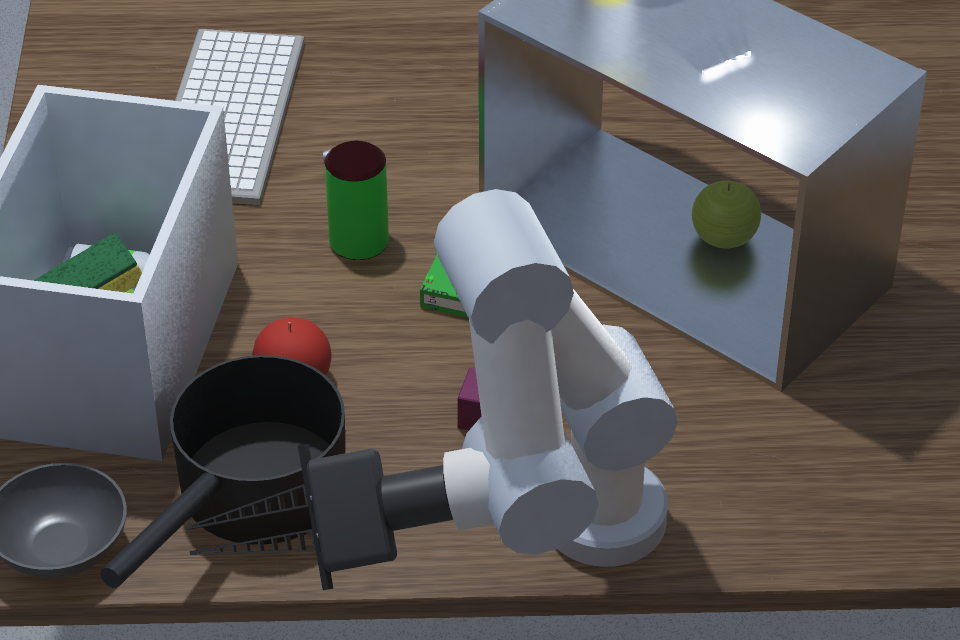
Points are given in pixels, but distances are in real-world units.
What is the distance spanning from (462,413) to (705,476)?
25.3 centimetres

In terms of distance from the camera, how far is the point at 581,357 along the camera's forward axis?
2163mm

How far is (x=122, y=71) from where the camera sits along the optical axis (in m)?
2.90

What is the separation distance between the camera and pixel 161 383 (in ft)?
7.89

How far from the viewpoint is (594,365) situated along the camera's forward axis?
2177mm

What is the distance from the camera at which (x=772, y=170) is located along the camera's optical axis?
277.1 cm

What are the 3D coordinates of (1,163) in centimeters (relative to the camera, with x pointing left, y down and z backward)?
(48.2, -15.8, -244.1)

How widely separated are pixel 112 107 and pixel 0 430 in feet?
1.16

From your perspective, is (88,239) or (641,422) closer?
(641,422)

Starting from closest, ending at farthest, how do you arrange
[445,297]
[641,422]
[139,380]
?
[641,422] < [139,380] < [445,297]

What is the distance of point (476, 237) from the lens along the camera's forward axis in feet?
6.80

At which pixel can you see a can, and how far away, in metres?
(357, 200), 2.597 metres

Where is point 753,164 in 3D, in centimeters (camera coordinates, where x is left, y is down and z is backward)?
(-31.4, -17.8, -277.9)

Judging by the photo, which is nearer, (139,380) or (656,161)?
(139,380)

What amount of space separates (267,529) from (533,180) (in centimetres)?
59.5

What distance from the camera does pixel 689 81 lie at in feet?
7.93

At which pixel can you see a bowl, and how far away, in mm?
(59, 519), 2384 mm

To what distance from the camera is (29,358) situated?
2377 mm

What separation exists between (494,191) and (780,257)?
0.63m
